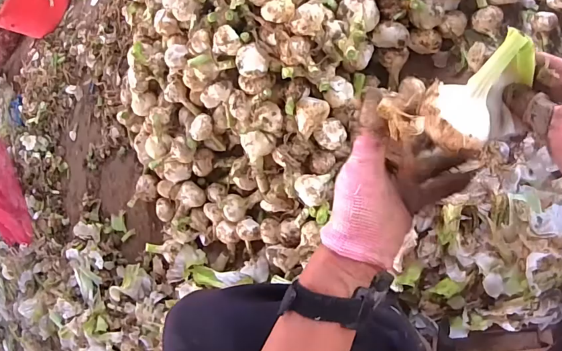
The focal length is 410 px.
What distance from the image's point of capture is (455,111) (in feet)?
0.85

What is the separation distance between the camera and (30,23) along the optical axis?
103.4 centimetres

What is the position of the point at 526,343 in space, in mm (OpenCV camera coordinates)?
(407, 304, 568)

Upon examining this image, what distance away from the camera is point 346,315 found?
0.29 meters

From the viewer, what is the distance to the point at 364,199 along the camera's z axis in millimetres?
276

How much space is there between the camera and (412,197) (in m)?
0.33

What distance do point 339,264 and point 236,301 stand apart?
0.12 meters

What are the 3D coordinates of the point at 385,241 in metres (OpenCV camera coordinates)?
(0.075, 0.049, 0.289)

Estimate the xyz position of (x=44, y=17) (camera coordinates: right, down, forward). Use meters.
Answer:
(-0.756, -0.454, 1.040)

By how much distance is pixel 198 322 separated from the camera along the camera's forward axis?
0.35 meters

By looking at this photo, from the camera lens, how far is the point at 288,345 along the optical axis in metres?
0.29

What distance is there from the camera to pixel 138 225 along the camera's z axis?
90.8 cm

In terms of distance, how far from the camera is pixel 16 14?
0.96 meters

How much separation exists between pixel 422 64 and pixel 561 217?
13.89 inches
